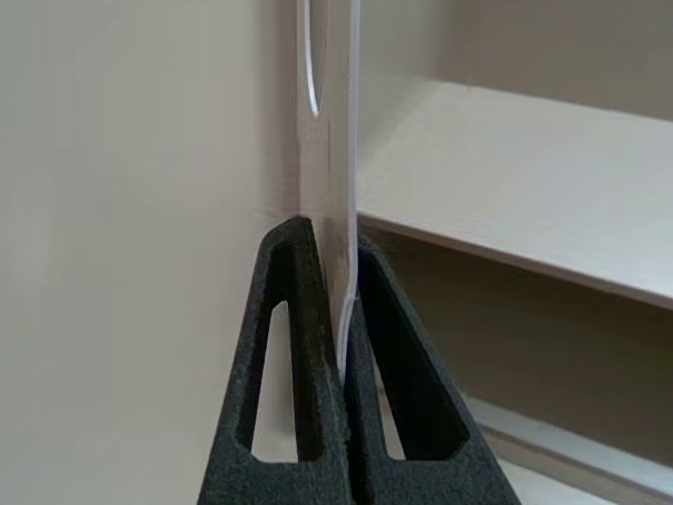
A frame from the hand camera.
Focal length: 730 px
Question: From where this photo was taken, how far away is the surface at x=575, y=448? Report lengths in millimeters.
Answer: 1197 mm

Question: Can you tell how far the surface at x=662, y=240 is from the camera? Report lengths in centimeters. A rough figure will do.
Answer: 107 cm

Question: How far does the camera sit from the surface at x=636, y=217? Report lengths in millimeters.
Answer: 1109 mm

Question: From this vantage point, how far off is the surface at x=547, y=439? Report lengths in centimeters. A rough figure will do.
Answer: 121 cm

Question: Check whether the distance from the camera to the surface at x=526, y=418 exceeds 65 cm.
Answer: yes

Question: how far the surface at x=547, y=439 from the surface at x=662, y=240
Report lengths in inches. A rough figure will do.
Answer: 14 in

